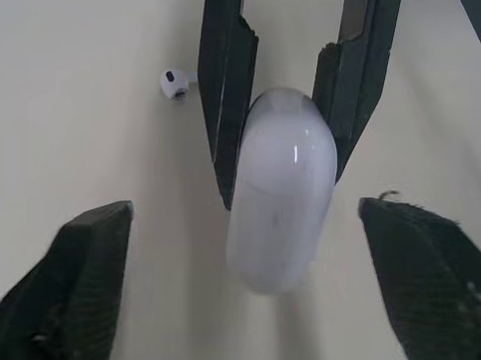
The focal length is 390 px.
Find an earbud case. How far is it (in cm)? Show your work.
Pixel: (280, 186)
Endpoints: (235, 185), (330, 198)
Apparent span = √((330 − 235)² + (198 − 185)²) = 96 px
Real span ≈ 2.1 cm
Depth = focal length × real span / apparent span = 390 × 2.1 / 96 = 8.5 cm
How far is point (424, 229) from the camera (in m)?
0.075
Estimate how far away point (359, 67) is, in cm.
10.0
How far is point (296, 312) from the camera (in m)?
0.153
